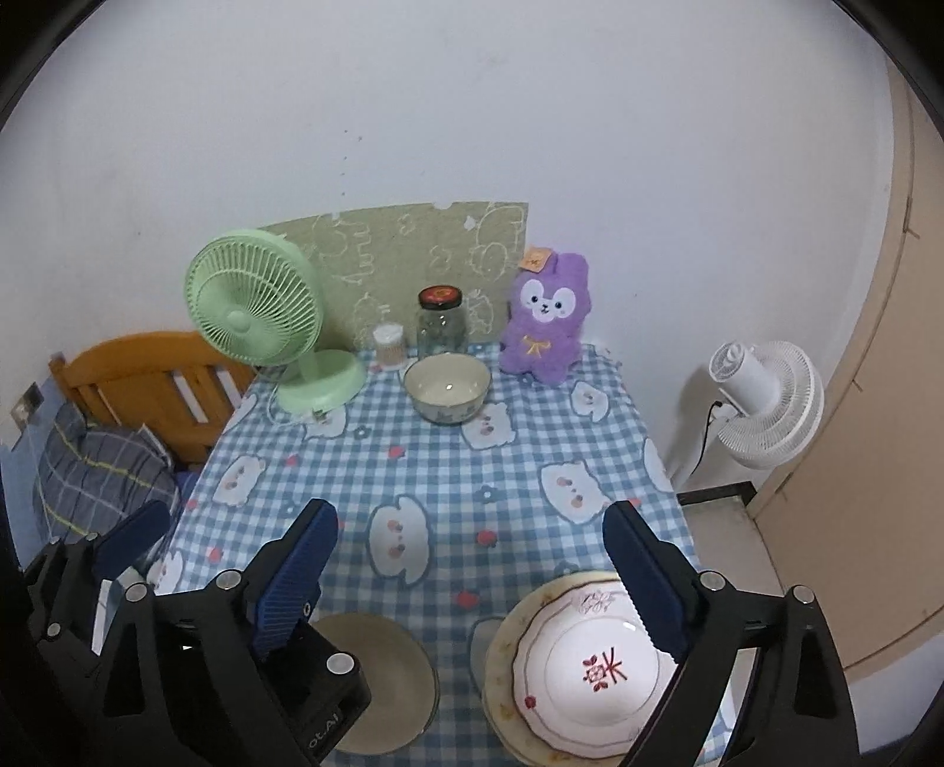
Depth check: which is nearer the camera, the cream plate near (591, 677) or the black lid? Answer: The cream plate
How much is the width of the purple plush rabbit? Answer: About 12 cm
